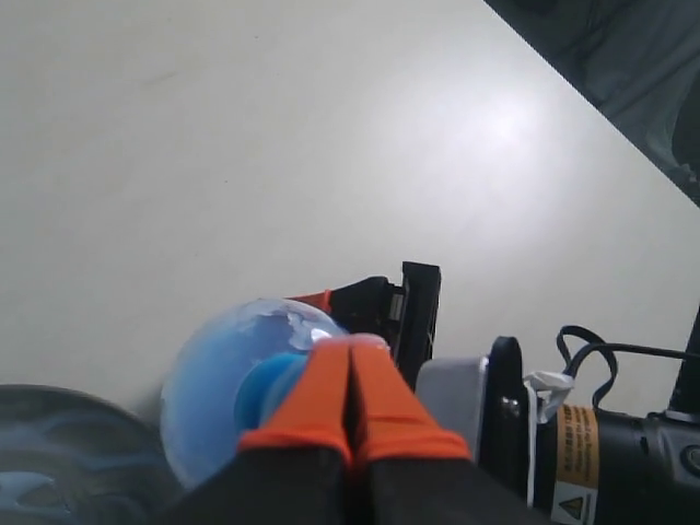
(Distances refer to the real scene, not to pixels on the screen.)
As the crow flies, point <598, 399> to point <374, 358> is 0.27m.
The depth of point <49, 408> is 0.32m.
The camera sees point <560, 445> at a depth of 0.25m.
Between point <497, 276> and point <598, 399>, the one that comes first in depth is point <598, 399>.
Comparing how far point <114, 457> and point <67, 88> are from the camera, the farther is point <67, 88>.
